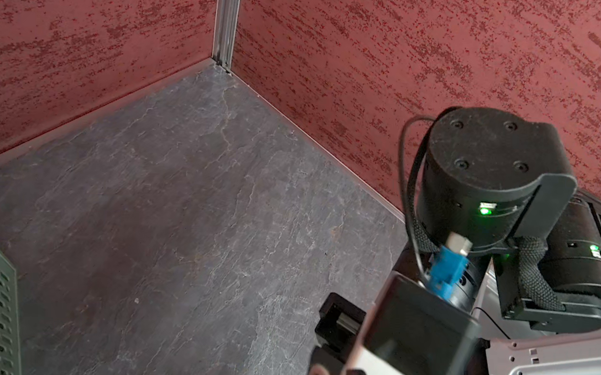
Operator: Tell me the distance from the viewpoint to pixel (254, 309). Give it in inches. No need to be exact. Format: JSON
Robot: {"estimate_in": 21}
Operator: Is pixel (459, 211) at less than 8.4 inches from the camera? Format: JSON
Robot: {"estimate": true}
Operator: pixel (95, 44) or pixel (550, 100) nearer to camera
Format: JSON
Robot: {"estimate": "pixel (550, 100)"}
